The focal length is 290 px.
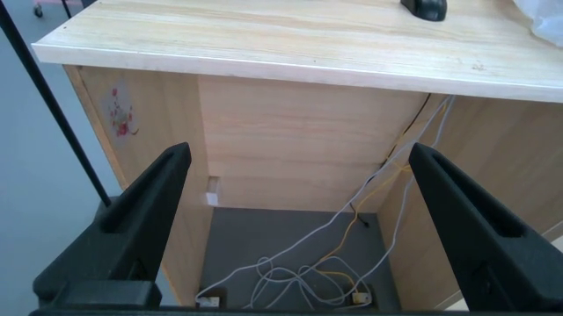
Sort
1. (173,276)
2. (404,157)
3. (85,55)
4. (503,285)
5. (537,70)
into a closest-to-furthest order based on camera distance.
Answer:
(503,285) < (85,55) < (537,70) < (173,276) < (404,157)

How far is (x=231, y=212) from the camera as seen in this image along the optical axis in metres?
1.24

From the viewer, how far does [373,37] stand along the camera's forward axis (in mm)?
342

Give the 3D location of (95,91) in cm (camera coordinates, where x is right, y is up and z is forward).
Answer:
(-21.1, 8.0, 33.2)

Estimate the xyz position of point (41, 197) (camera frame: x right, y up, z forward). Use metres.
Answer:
(-0.932, -0.140, 1.136)

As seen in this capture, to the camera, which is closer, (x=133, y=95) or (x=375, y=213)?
(x=133, y=95)

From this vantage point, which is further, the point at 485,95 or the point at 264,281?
the point at 264,281

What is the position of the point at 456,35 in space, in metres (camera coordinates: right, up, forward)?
(0.226, 0.164, 0.380)

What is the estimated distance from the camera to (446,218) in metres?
0.11

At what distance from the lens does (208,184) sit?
3.586 ft

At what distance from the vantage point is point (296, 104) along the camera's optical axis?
0.89m

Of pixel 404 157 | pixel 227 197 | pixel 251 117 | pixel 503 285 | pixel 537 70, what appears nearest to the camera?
pixel 503 285

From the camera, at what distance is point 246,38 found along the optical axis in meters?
0.31

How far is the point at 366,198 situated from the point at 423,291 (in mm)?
398

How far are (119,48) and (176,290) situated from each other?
626 millimetres

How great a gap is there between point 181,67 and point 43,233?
114.0cm

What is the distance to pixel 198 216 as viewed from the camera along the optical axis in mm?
941

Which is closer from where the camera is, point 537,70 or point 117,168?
point 537,70

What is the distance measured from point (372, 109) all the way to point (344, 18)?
1.856ft

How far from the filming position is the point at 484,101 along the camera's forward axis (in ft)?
2.42

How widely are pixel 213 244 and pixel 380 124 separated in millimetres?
764

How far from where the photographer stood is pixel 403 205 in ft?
3.57

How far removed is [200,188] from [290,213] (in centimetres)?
45.8
